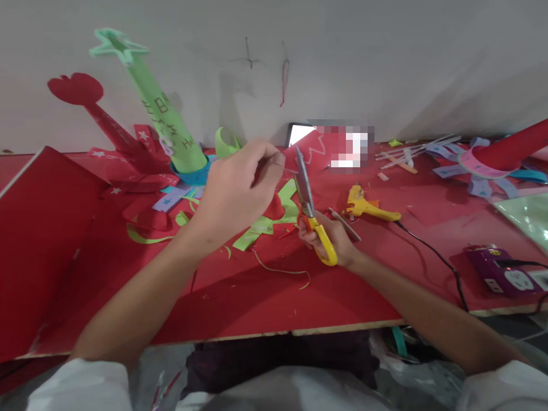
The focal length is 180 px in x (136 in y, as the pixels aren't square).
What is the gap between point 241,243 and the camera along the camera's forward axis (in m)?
0.35

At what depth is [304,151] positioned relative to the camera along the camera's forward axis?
0.19m

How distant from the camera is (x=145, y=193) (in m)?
0.42

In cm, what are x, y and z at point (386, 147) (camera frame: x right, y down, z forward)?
(34.8, -23.8, 57.2)

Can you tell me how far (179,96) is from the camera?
387 millimetres

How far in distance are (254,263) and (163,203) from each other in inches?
10.70

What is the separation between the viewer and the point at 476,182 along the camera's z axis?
1.517 ft

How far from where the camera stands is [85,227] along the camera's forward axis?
0.38 meters

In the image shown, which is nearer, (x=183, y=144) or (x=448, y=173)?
(x=183, y=144)

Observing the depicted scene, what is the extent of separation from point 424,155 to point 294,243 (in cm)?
52.2

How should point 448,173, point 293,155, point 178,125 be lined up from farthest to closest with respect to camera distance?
point 448,173 → point 178,125 → point 293,155

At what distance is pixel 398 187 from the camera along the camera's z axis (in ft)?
1.55

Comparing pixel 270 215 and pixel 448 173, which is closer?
pixel 270 215

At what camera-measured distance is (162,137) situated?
1.032 feet

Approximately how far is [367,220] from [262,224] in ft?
0.75

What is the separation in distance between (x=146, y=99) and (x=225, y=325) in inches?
18.04

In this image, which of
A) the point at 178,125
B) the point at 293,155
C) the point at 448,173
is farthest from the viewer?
the point at 448,173

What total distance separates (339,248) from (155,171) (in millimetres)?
484

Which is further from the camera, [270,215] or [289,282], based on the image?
[270,215]

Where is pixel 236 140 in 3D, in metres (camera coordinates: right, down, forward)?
(-0.102, -0.236, 0.498)

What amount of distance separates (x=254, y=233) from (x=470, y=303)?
0.43 meters

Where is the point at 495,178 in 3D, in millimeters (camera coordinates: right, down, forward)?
(558, -88, 467)

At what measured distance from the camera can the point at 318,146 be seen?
0.19m
